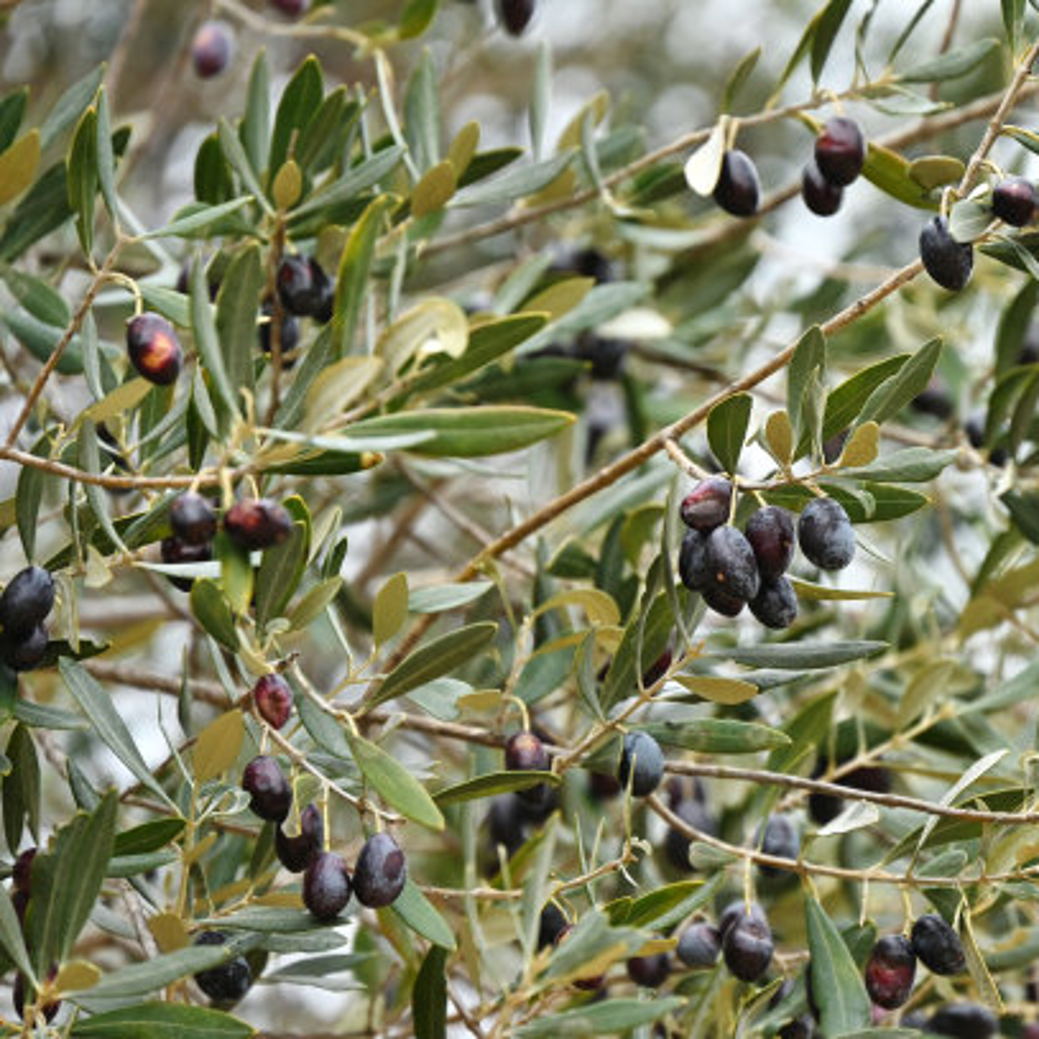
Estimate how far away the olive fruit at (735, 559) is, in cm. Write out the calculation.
Edges: (729, 524), (740, 602)
True size ≈ 2.1 cm
Apparent size = √((740 - 729)² + (602 - 524)²) = 79 px
Focal length ≈ 5530 px
Distance = focal length · true size / apparent size = 5530 · 2.1 / 79 = 147.0 cm
